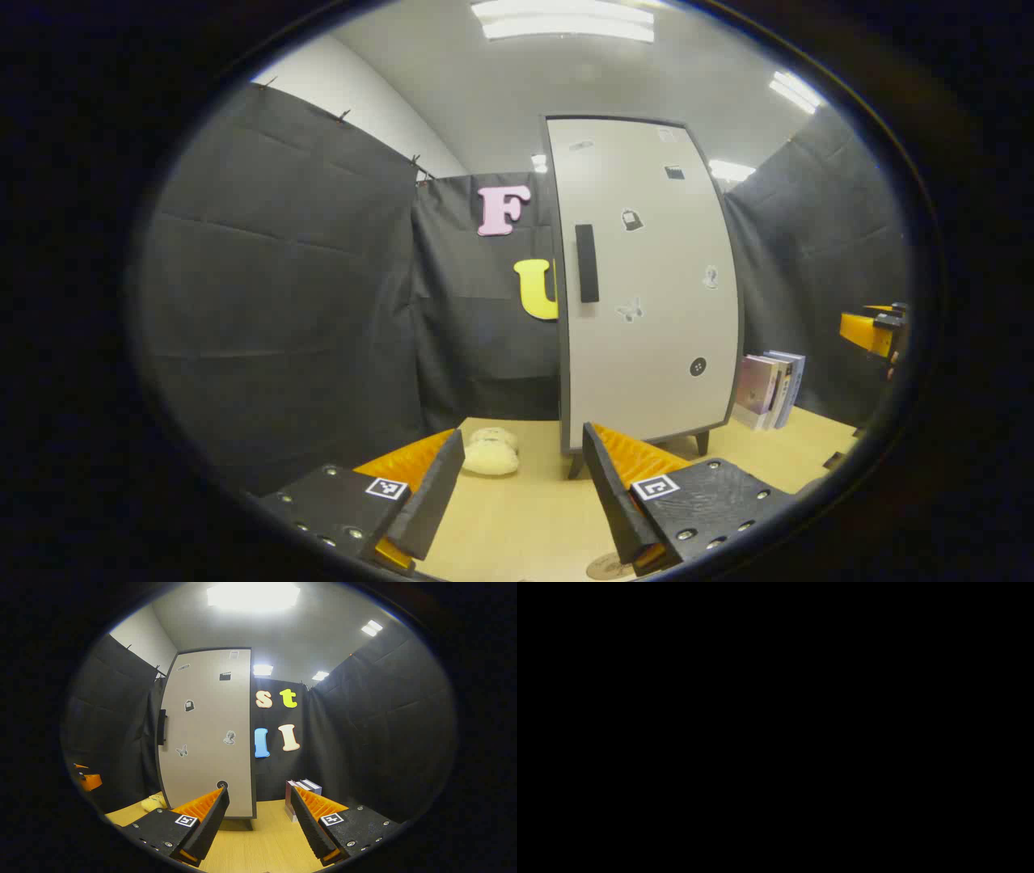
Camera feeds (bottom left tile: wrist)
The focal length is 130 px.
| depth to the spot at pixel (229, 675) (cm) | 46.1 |
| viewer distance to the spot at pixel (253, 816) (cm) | 40.2 |
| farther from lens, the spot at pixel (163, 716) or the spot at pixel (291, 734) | spot at pixel (291, 734) |
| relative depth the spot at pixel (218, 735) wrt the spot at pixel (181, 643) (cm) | -155.6 |
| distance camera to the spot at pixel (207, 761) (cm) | 41.7 |
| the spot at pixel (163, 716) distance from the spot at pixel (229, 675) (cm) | 31.8 |
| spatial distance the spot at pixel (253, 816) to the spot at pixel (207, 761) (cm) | 30.5 |
